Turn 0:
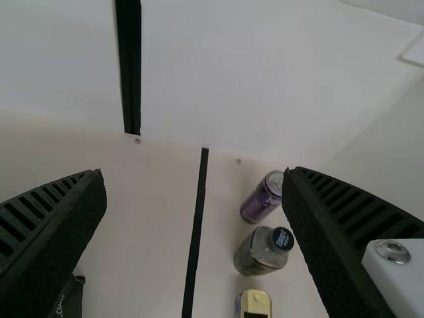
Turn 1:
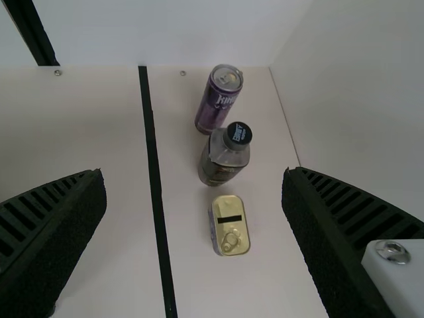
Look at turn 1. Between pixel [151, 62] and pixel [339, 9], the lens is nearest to pixel [339, 9].
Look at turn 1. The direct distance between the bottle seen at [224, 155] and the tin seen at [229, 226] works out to 13 centimetres.
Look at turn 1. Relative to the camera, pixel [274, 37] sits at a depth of 57 centimetres.
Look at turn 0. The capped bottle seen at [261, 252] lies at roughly 42 centimetres from the camera.
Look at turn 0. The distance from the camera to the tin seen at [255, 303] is 46 centimetres.
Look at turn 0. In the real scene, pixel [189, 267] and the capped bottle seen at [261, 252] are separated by 16 centimetres, point to point.
